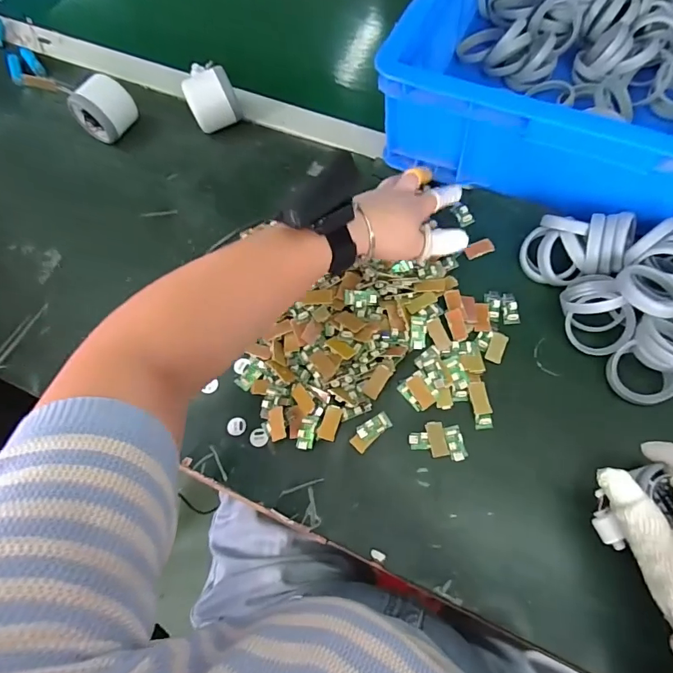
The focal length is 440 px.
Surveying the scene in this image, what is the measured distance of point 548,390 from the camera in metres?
0.403

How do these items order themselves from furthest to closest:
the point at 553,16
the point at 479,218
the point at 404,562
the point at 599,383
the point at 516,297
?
1. the point at 553,16
2. the point at 479,218
3. the point at 516,297
4. the point at 599,383
5. the point at 404,562

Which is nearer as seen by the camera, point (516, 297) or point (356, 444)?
point (356, 444)

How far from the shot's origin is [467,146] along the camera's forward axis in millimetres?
463

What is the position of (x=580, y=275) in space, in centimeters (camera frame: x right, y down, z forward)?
(25.1, -6.1, 44.1)

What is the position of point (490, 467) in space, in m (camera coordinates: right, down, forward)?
(0.138, 0.118, 0.376)

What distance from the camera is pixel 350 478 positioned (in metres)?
0.382

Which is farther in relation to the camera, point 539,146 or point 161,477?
point 539,146

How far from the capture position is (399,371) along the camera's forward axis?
1.350 feet

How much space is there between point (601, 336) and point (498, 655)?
1.158ft

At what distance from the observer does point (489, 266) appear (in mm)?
464

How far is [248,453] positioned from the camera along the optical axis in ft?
1.331

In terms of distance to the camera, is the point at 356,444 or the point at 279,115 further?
the point at 279,115

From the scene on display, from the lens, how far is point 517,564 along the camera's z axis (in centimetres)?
34.1

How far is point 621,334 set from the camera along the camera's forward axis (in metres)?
0.409

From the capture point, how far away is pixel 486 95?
1.324 ft

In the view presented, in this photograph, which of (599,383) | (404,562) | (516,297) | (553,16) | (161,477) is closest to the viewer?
(161,477)

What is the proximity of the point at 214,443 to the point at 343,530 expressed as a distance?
143 millimetres

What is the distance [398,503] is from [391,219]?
0.859ft

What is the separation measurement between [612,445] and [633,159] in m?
0.250

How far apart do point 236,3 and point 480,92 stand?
19.22 inches

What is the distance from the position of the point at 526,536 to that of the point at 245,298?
0.299 metres

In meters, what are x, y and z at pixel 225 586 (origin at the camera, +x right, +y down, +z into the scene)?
(-0.126, 0.286, 0.491)
